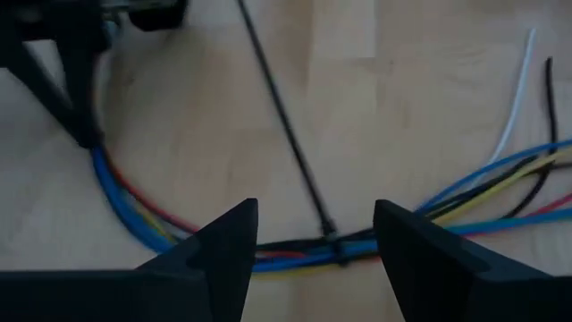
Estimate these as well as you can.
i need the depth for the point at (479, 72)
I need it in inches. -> It's about 6.8 inches away.
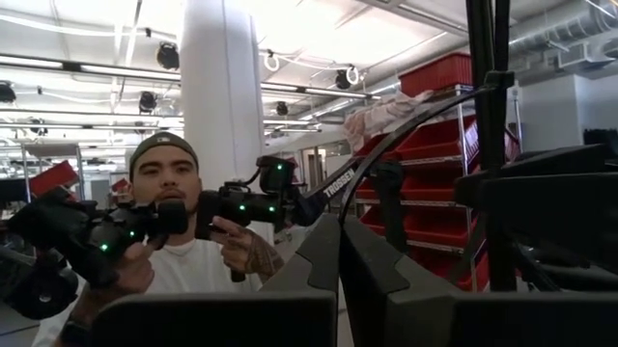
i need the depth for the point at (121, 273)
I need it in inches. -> It's about 21.0 inches away.
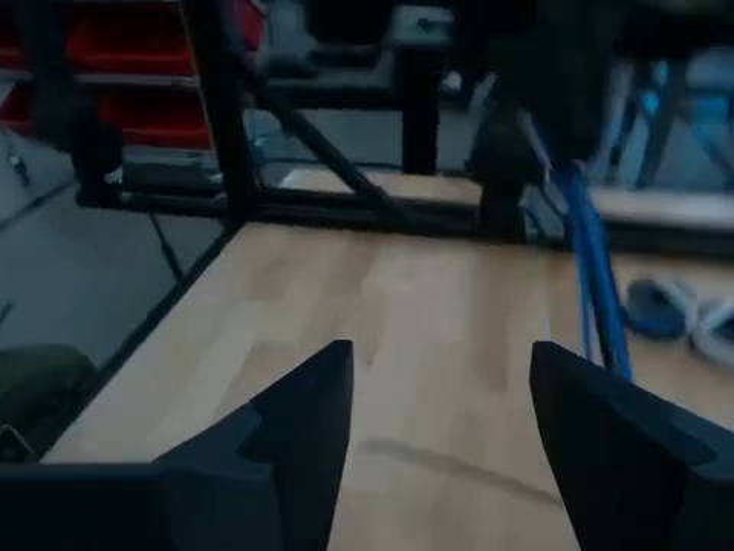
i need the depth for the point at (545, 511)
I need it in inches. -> It's about 14.2 inches away.
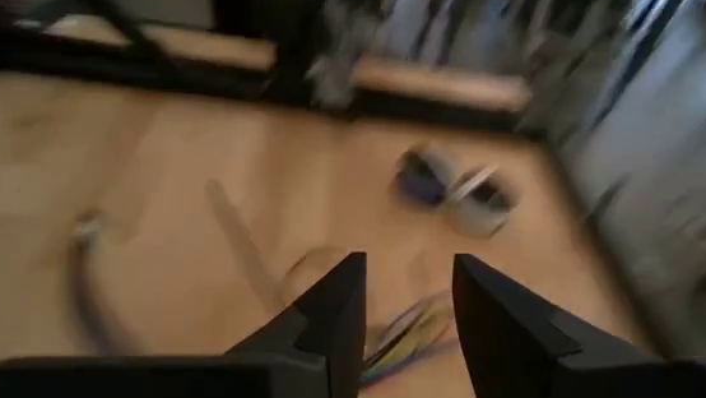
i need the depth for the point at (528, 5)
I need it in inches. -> It's about 75.9 inches away.
